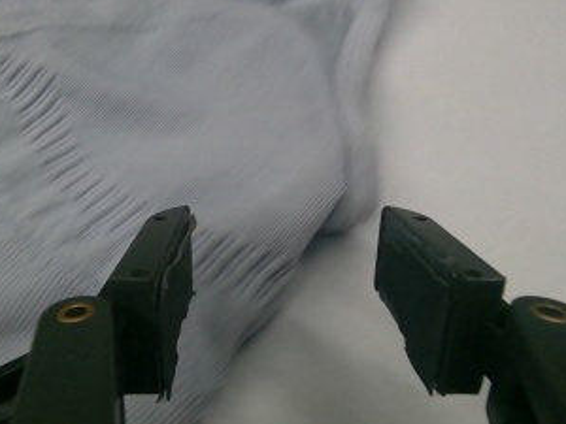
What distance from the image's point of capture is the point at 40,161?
174 mm

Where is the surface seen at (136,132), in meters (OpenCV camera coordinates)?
(-0.068, -0.037, 0.185)

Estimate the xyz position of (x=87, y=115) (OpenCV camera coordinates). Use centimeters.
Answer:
(-9.3, -4.6, 18.8)

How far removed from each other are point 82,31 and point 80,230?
0.431 feet

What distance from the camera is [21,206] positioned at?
0.529 feet

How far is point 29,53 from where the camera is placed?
20.9 centimetres

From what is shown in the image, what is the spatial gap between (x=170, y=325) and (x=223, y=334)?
1.78 inches

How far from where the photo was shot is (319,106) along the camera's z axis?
188mm

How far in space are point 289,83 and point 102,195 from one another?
100 mm

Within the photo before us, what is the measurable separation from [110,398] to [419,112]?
18.0 cm

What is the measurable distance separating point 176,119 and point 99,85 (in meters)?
0.047

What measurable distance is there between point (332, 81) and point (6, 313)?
0.540ft

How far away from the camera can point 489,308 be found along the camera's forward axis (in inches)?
2.84

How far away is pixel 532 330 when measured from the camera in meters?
0.064

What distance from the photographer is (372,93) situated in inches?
7.86

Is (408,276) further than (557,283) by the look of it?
No

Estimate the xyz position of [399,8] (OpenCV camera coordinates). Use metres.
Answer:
(0.067, -0.118, 0.242)

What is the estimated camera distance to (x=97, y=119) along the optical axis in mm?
187

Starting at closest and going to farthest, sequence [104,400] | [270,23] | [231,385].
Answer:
1. [104,400]
2. [231,385]
3. [270,23]

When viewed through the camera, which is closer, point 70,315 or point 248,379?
point 70,315

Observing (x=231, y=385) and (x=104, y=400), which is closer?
(x=104, y=400)

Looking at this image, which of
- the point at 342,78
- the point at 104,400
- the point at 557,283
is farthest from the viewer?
the point at 342,78

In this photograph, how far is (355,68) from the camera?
0.199 m
